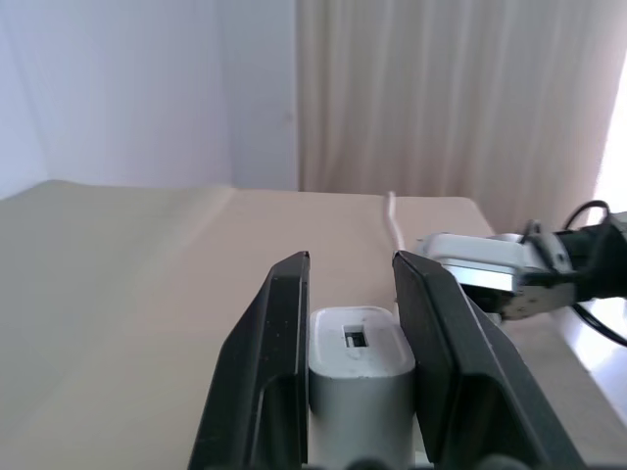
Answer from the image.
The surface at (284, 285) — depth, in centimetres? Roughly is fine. Its depth is about 8 centimetres.
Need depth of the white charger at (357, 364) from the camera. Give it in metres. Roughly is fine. Somewhere near 0.07 metres.
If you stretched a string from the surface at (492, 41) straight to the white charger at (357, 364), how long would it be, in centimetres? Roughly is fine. Roughly 128 centimetres in a straight line.
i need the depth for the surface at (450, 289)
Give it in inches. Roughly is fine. About 3 inches.
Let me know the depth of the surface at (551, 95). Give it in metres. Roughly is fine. Maybe 1.11 metres.
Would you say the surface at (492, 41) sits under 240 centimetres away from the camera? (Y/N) Y
